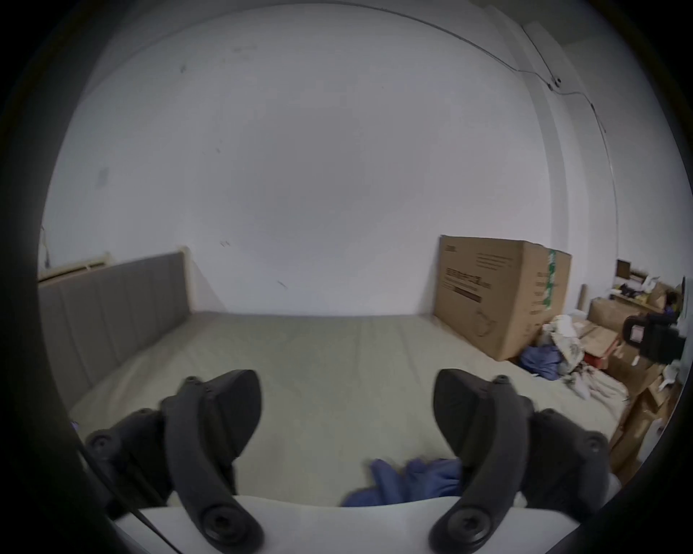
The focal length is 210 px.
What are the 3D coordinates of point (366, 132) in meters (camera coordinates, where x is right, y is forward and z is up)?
(0.115, 0.986, 0.842)

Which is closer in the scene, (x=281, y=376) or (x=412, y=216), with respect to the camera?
(x=281, y=376)

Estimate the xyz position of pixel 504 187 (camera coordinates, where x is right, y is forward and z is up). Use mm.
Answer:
(1200, 1162, 692)

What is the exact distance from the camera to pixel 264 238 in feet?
3.397

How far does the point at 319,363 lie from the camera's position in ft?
2.228

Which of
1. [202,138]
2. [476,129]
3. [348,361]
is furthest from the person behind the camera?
[476,129]

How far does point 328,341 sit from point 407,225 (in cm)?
77.3

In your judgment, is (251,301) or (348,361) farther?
(251,301)

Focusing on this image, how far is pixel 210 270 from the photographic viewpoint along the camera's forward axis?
1017 millimetres

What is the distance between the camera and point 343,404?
486 mm

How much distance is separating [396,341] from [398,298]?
1.259ft

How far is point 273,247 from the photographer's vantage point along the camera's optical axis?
41.43 inches

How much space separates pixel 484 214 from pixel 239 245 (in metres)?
1.592

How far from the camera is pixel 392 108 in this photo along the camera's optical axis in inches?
37.96

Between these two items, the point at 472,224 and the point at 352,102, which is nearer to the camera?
the point at 352,102

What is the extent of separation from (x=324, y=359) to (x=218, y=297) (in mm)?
781

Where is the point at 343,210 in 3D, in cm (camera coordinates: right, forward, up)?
(-1.9, 106.6, 36.4)

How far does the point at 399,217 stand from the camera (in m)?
1.115

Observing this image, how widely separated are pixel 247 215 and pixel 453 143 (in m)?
1.375

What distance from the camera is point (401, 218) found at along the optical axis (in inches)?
43.98

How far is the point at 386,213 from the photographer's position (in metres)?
1.101

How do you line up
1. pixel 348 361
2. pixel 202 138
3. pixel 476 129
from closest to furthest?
pixel 348 361 < pixel 202 138 < pixel 476 129

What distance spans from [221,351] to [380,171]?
3.865 ft
